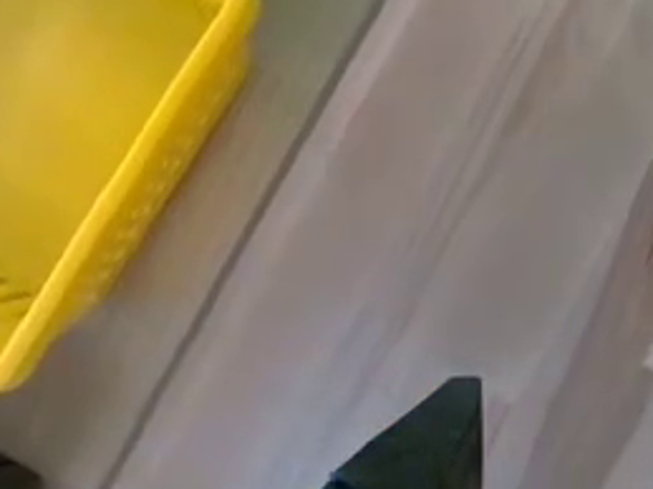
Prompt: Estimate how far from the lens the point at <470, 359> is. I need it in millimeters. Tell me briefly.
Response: About 386 millimeters.

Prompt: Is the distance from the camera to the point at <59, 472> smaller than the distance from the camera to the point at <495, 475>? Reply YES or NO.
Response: YES

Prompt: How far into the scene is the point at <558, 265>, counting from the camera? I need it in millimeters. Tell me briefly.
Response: Roughly 379 millimeters from the viewpoint.

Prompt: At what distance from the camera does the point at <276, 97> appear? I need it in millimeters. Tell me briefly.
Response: 255 millimeters or so.

